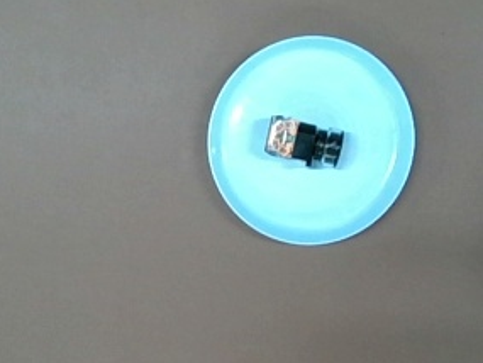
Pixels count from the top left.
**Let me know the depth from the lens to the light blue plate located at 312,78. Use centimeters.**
Depth: 59.2 cm.

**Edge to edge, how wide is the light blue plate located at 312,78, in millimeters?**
That'd be about 185 mm.

